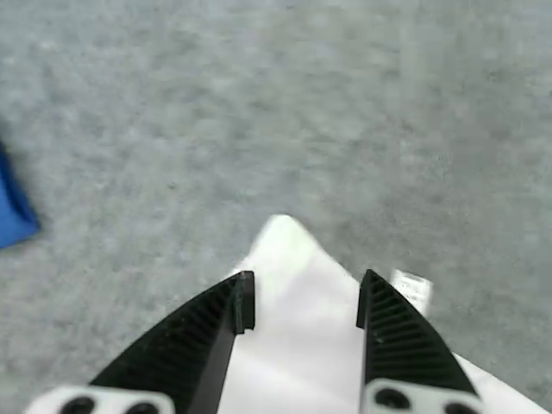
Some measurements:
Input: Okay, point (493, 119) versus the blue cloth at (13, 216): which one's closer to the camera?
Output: the blue cloth at (13, 216)
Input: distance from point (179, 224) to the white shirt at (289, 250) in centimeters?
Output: 4.0 cm
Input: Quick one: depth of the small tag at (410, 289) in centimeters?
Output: 14.9 cm
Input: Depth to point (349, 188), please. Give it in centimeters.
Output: 14.3 cm
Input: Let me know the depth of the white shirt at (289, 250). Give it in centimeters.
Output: 14.1 cm
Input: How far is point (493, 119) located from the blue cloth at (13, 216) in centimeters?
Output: 16.8 cm
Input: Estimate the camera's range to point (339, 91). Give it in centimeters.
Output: 13.9 cm
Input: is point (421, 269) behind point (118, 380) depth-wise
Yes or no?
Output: yes
